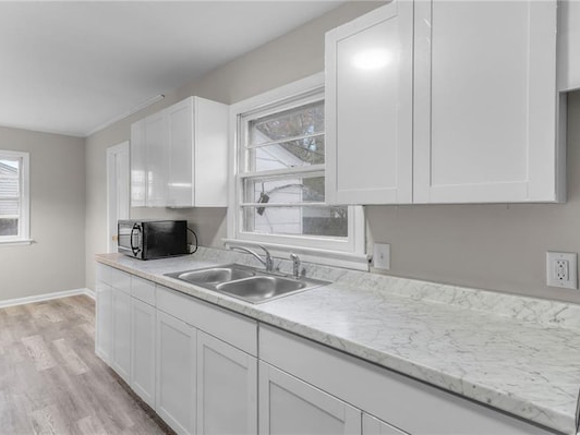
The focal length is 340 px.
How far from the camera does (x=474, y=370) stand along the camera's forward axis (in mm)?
911

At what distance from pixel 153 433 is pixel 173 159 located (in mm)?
1847

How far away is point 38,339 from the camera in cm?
327

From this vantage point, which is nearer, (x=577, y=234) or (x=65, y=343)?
(x=577, y=234)

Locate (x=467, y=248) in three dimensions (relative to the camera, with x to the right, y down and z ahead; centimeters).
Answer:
(74, 13, 148)

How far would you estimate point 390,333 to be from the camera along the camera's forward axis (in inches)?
45.6

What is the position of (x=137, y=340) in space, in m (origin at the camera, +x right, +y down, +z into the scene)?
(-1.03, 0.83, 2.25)

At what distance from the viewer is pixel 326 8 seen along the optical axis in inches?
77.9

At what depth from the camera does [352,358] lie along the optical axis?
1.10 meters

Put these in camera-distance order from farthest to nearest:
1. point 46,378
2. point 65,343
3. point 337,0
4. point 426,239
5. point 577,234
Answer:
point 65,343 > point 46,378 > point 337,0 > point 426,239 > point 577,234

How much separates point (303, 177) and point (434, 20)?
1172mm

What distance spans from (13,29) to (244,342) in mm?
2374

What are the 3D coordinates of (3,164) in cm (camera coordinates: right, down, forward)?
(-383, -71, 435)

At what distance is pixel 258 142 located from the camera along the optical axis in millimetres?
2574

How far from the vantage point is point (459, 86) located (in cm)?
119

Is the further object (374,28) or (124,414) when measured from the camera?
(124,414)

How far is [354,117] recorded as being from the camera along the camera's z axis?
1.47 meters

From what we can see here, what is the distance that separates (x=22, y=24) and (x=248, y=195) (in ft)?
5.79

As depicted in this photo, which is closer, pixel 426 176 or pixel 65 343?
pixel 426 176

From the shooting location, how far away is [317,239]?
2.09 metres

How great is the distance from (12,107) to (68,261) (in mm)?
2296

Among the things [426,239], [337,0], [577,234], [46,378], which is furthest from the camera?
[46,378]

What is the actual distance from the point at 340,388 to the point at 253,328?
443 mm
